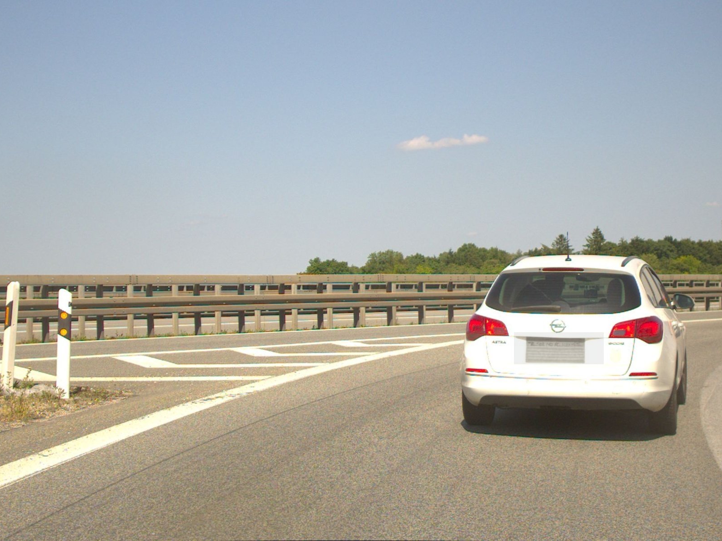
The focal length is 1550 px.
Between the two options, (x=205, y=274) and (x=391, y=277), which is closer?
(x=205, y=274)

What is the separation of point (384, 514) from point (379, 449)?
281 centimetres

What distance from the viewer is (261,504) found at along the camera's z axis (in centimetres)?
917

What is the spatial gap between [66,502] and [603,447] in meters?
4.82

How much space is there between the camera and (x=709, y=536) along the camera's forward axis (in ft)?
27.8

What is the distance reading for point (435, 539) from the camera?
26.7ft

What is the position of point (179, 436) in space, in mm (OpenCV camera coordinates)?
(-1424, 1298, 12137)

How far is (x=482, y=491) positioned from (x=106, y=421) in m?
4.30

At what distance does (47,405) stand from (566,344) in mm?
4965

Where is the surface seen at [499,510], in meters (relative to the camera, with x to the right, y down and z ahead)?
(0.81, 1.40, 9.07)

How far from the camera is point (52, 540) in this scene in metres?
7.83

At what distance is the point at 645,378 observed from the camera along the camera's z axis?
1161cm

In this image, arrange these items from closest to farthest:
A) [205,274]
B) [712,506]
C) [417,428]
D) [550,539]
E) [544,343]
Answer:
[550,539]
[712,506]
[544,343]
[417,428]
[205,274]

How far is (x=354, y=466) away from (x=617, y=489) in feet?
6.49

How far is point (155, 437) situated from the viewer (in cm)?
1218

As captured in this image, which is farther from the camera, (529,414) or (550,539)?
(529,414)

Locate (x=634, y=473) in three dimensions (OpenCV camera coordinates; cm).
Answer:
(199, 146, 1127)

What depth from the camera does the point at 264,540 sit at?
807cm

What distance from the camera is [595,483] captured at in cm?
1042

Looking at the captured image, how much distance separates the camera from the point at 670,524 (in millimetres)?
8876

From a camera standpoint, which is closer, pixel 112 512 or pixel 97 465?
pixel 112 512

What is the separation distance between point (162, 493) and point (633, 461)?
147 inches

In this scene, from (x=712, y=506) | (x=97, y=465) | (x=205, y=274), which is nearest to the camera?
(x=712, y=506)
